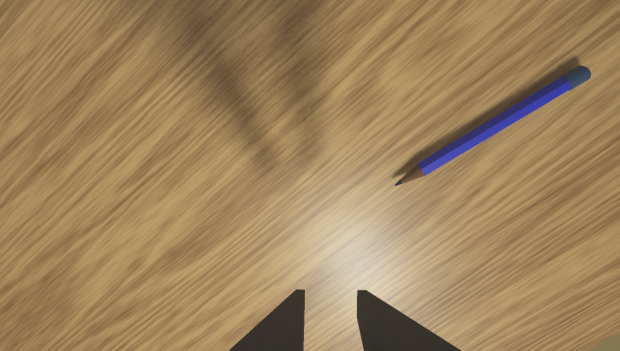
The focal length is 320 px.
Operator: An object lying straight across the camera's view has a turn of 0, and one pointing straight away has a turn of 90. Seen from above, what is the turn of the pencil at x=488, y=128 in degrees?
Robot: 33
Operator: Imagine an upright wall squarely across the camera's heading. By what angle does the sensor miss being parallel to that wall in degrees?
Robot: 71
